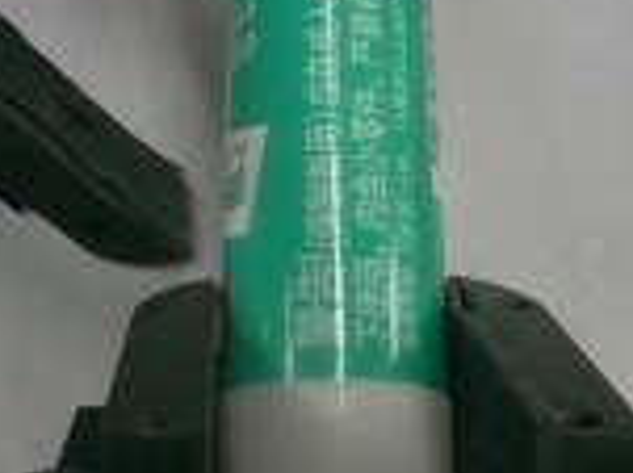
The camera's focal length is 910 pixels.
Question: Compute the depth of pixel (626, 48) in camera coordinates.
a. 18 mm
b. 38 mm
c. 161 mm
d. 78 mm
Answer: c. 161 mm

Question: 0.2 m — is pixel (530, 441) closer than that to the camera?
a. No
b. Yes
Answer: b. Yes

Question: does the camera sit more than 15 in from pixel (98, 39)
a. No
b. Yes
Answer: a. No

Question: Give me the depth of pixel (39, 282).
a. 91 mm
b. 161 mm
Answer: b. 161 mm

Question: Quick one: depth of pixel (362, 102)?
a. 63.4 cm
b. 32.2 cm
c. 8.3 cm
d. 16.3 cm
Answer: c. 8.3 cm

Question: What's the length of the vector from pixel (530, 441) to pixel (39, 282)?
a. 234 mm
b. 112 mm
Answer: b. 112 mm

